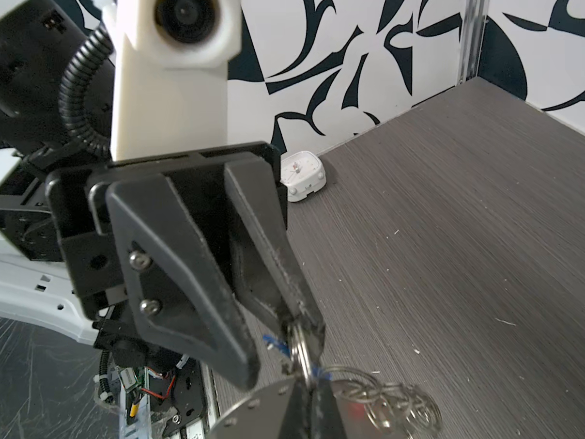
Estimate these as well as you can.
Checking point [535, 75] against point [314, 320], the one with less depth is point [314, 320].
Checking point [190, 261] against point [346, 133], the one with less depth is point [190, 261].
Checking point [382, 21] against point [230, 328], the one with less depth is point [230, 328].
Point [22, 25] appears at a camera distance of 6.0 inches.
From point [190, 261] to point [22, 25] it is 5.4 inches.
The straight-line distance between point [314, 320] and point [535, 75] is 29.6 inches.
Between point [230, 328] and point [346, 133], the distance is 28.1 inches.
